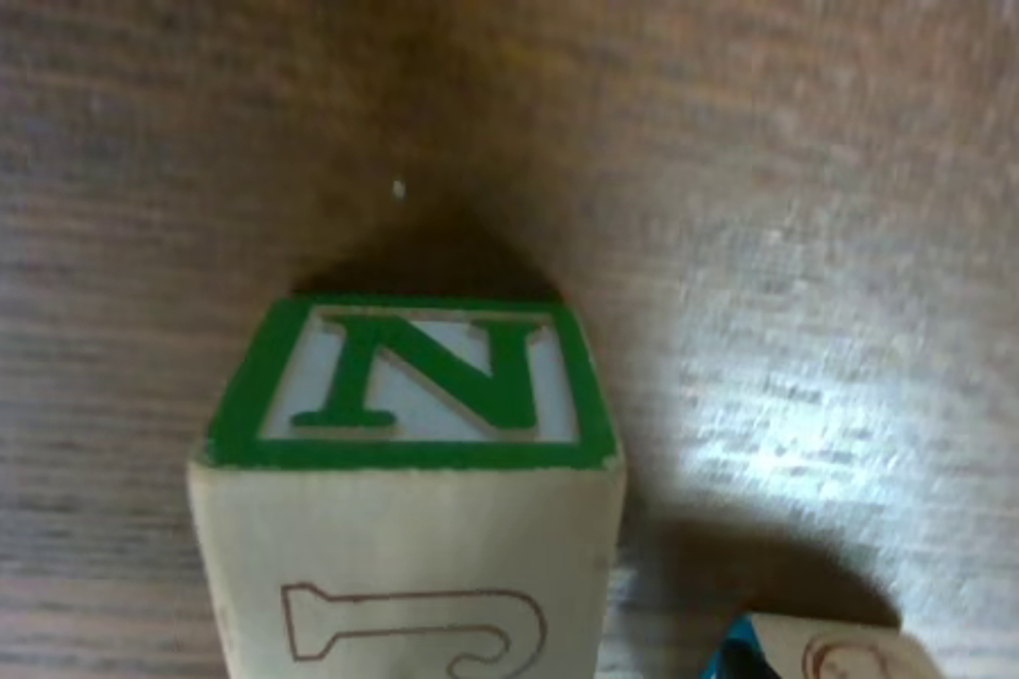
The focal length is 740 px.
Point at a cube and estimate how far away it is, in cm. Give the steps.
Pixel: (408, 467)
Opposite edges: (195, 525), (617, 525)
Apparent size = 617 - 195 = 422 px
Physical size ≈ 3.0 cm
Distance from the camera = focal length · physical size / apparent size = 740 · 3.0 / 422 = 5.3 cm
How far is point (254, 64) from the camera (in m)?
0.061
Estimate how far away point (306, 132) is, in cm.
6.4
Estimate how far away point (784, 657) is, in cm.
10.0
